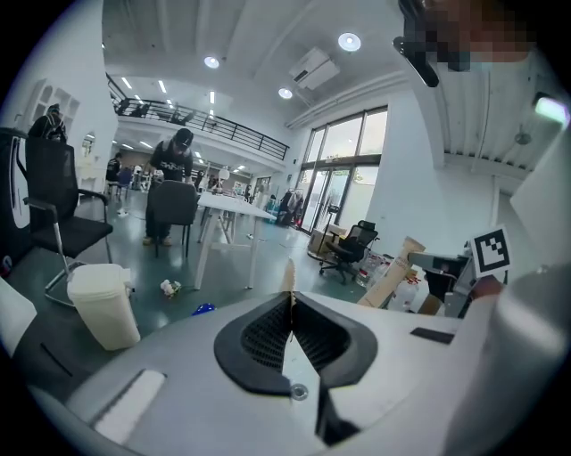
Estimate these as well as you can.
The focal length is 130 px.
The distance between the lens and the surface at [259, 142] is 5.18 meters.
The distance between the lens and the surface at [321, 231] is 3.07 meters.
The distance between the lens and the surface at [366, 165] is 3.05 meters.
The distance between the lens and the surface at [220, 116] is 4.15 meters.
